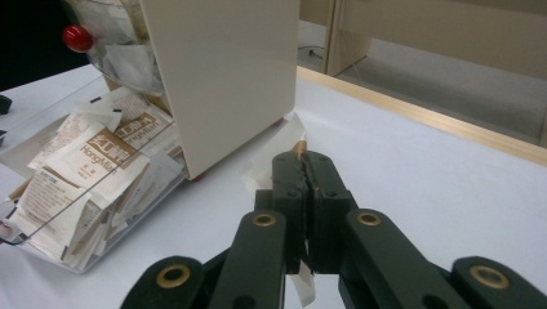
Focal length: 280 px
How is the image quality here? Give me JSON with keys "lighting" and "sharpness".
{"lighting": "fairly even indoor light, a little dull", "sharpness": "slightly soft and grainy, but the main objects are clear"}
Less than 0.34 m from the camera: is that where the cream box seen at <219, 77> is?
yes
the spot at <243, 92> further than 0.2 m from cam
yes
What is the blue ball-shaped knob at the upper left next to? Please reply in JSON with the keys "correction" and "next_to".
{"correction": "The knob is red, not blue", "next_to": "a clear container of packets beside the cream panel"}
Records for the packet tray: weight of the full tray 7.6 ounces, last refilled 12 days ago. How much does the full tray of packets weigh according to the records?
7.6 ounces
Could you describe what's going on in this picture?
A dark robotic gripper with brass-coloured fittings reaches over a white tabletop, with something thin and pale between its jaws. To the left, a clear tray full of paper packets sits beside an upright cream panel. Pale wooden furniture and a grey floor are visible in the background.
